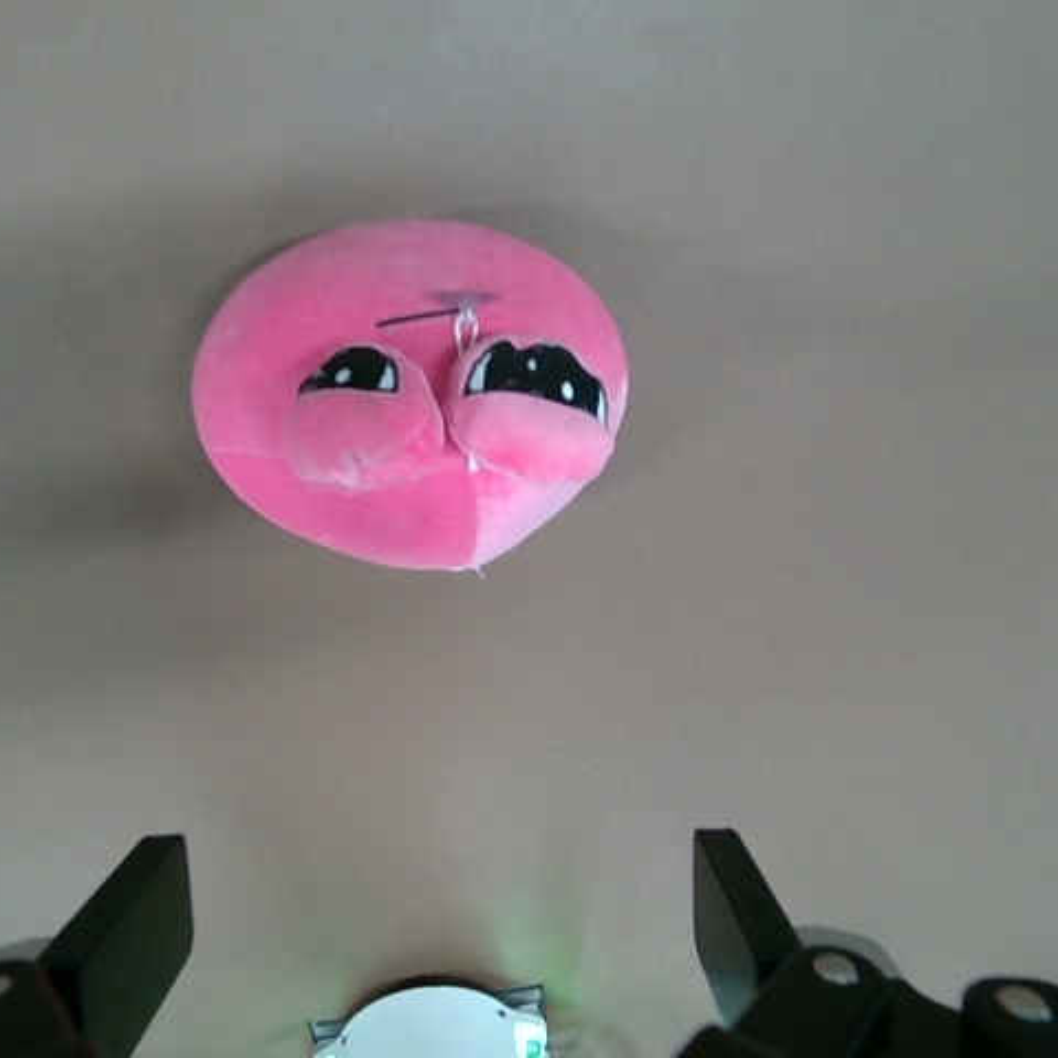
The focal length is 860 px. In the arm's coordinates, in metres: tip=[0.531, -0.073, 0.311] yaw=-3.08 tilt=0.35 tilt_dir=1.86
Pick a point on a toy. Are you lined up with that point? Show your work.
Toy: at (413, 452)
Spot straight below the gripper: (426, 497)
Offset right in the image ≈ -0.003 m
Offset up in the image ≈ 0.035 m
Image right, in the arm's axes = (cos(yaw), sin(yaw)) = (cos(-3.08), sin(-3.08)) = (-0.998, -0.062)
Image up, in the arm's axes = (-sin(yaw), cos(yaw)) = (0.062, -0.998)
Move = offset right × image right + offset up × image up = -0.003 × (-0.998, -0.062) + 0.035 × (0.062, -0.998) = (0.005, -0.035) m
Goal = tip + move = (0.531, -0.073) + (0.005, -0.035) = (0.536, -0.108) m
Distance to move = √(0.005² + (-0.035)²) = 0.035 m
Lined up (within 0.02 m)? 0.035 ≥ 0.02, so no
